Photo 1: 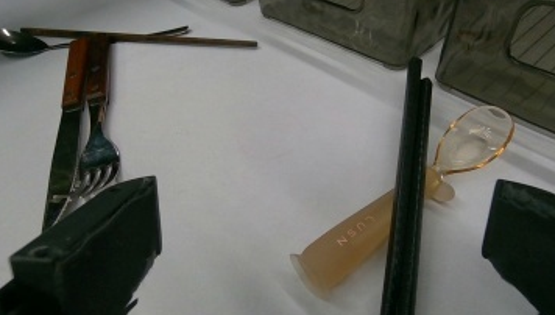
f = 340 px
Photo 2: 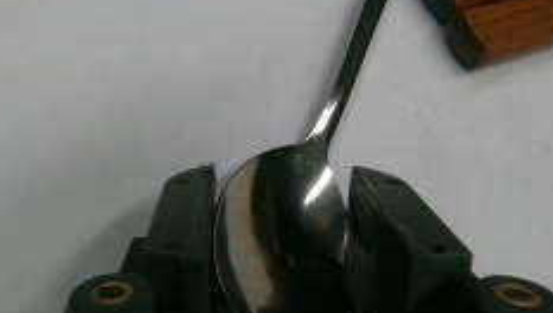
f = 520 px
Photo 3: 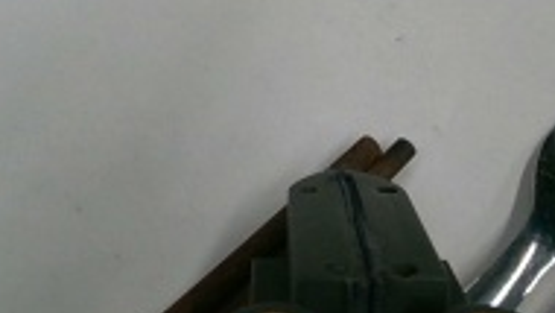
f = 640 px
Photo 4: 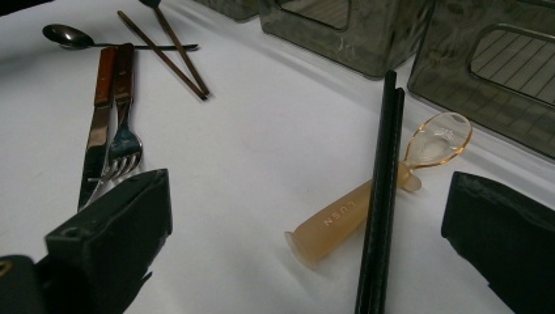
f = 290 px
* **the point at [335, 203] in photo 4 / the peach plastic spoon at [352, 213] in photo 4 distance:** 1 cm
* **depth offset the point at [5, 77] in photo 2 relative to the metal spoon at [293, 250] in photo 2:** 3 cm
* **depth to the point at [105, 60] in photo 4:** 27 cm
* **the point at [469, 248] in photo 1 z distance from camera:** 14 cm
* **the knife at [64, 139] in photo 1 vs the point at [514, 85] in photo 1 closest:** the point at [514, 85] in photo 1
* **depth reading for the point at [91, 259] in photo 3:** 11 cm
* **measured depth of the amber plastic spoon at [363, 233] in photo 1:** 14 cm
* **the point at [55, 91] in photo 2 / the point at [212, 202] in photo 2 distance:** 6 cm
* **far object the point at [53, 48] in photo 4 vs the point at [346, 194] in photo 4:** the point at [53, 48] in photo 4
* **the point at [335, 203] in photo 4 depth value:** 14 cm
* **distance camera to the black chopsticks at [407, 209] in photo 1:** 14 cm
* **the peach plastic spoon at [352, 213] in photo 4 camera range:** 14 cm
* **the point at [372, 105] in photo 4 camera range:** 21 cm
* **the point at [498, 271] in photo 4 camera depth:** 7 cm
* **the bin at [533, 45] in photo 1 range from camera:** 19 cm
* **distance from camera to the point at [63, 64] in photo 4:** 30 cm
